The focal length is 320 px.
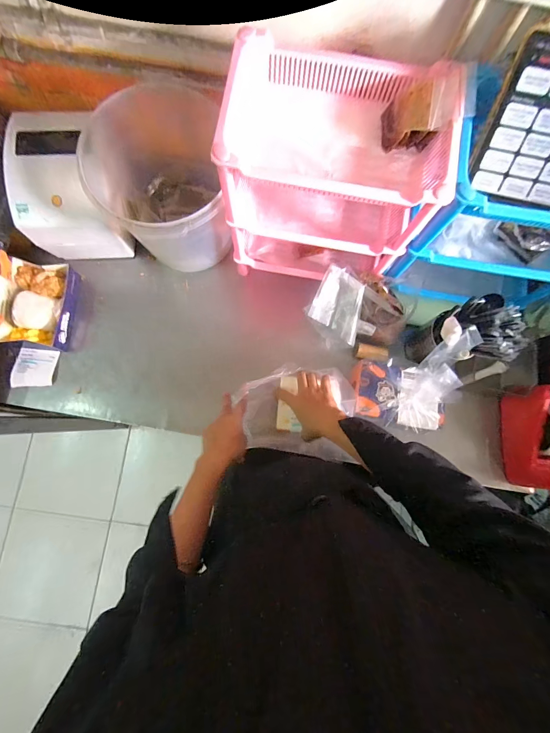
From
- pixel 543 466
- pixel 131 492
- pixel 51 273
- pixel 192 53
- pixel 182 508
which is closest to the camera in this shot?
pixel 182 508

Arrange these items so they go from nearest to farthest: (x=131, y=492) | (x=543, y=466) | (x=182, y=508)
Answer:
(x=182, y=508) < (x=543, y=466) < (x=131, y=492)

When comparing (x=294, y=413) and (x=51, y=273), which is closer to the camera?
(x=294, y=413)

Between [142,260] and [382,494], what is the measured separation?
2.209 ft

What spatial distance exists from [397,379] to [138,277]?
60.2 centimetres

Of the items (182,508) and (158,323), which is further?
(158,323)

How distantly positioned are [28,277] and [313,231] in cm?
58.4

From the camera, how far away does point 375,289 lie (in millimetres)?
605

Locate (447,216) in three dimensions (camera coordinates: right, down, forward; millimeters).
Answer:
(236, -205, 441)

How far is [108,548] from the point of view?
124.9 centimetres

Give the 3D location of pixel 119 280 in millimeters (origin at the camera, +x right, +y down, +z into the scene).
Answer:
(-347, -193, 719)

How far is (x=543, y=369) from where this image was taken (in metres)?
0.706

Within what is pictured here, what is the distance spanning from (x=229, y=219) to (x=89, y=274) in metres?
0.381

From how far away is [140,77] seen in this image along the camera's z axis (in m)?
0.523

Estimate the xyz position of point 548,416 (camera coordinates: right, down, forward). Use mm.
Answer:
(508, 92, 598)

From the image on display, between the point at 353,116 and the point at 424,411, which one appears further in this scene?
the point at 424,411

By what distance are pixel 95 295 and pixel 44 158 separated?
0.839ft

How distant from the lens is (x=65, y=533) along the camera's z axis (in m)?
1.835

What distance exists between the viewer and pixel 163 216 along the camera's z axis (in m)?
0.693

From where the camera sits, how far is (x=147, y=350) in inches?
27.69

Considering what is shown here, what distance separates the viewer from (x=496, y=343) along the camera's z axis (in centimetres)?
52.1

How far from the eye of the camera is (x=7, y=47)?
512mm

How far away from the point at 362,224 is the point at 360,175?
142 mm
